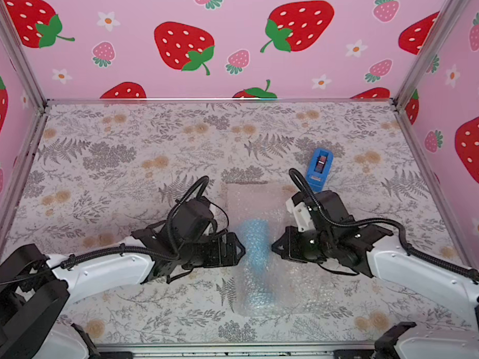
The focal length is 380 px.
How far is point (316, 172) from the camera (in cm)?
103.3
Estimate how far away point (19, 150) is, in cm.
116.1
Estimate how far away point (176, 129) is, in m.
1.17
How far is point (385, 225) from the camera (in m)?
0.66
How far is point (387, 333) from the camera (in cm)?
69.5
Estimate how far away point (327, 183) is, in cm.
104.5
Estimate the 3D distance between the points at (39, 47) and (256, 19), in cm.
63.8
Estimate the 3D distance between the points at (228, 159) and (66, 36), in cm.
58.6
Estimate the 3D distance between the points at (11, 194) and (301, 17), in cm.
95.6
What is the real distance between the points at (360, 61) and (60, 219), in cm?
97.7
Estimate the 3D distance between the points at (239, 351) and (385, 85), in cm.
92.9
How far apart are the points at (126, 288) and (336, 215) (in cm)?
49.4
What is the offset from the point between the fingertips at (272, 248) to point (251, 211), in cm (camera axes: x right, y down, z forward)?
-4.6, -7.9, 2.6
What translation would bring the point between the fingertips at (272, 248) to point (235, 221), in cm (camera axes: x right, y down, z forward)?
-8.3, -5.6, 2.0
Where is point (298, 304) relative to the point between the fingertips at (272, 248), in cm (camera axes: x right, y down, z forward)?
5.1, 11.5, -3.1
